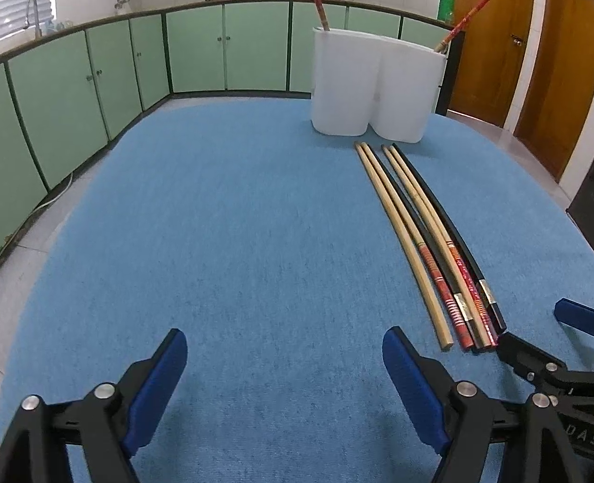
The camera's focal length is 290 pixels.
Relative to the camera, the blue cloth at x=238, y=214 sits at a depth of 209 mm.
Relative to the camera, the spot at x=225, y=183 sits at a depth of 237 mm.
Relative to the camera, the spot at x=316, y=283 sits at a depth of 170 mm.
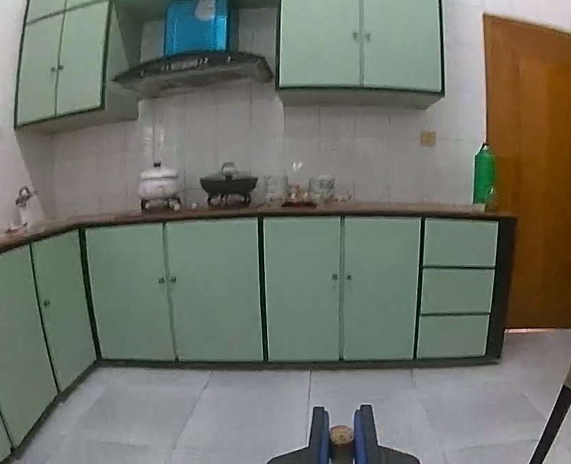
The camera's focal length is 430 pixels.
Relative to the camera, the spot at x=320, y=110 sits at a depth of 2348 mm.
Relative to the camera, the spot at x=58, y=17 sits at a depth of 1967 mm.
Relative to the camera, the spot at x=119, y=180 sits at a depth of 2491 mm.
